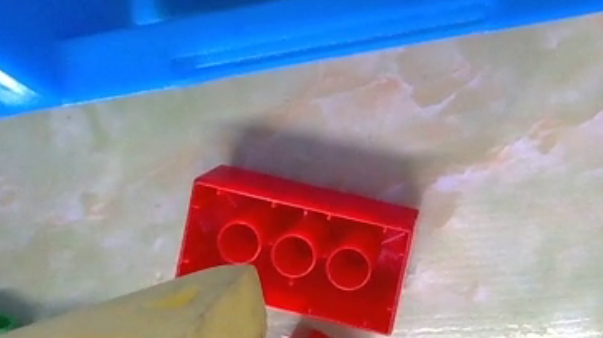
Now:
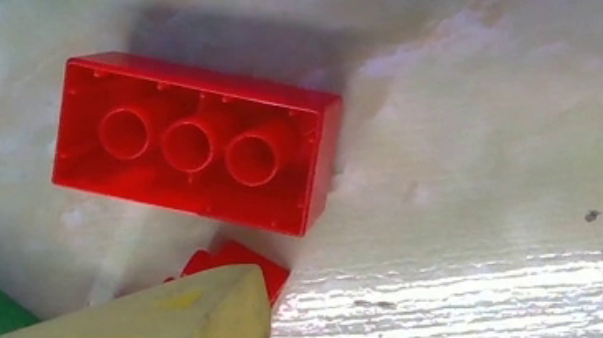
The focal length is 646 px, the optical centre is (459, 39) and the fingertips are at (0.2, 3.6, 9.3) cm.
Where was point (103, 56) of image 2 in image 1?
[222, 176]
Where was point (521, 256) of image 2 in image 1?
out of view
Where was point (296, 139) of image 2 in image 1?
[379, 246]
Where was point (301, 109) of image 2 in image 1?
[393, 228]
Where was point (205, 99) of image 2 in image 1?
[308, 215]
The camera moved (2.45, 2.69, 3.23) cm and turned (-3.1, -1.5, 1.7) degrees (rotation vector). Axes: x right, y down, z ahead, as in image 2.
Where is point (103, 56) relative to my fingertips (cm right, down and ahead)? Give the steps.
Same point in image 1: (222, 176)
Lens distortion: small
Corrected for the turn = (222, 176) rotated by (3.1, 1.5, -1.7) degrees = (247, 145)
Shift in x = 247 − 103 = 144 px
Pixels from centre = 247 − 459 = -212 px
Depth = (focal length × move right − pixels from centre × move ahead) / shift = (646 × 2.45 − (-212) × 3.23) / 144 = (1582.7 − (-684.76)) / 144 = 2267.46 / 144 = 15.7 cm
Right of the camera = (x − centre x) × depth / focal length = (103 − 459) × 15.7 / 646 = -8.7 cm
Down from the camera = (y − centre y) × depth / focal length = (56 − 39) × 15.7 / 646 = 0.4 cm
Offset = (right, down, depth) − fingertips = (-8.7, 0.4, 15.7) − (0.2, 3.6, 9.3) = (-8.9, -3.2, 6.4) cm
Between the fingers? no
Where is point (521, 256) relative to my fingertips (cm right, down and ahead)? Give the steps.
Same point in image 1: out of view, so can't triangulate
Depth ≈ 17.2 cm
Right of the camera = (x − centre x) × depth / focal length = (521 − 459) × 17.2 / 646 = 1.7 cm
Down from the camera = (y − centre y) × depth / focal length = (256 − 39) × 17.2 / 646 = 5.8 cm
Offset = (right, down, depth) − fingertips = (1.7, 5.8, 17.2) − (0.2, 3.6, 9.3) = (1.5, 2.2, 7.9) cm
Between the fingers? no
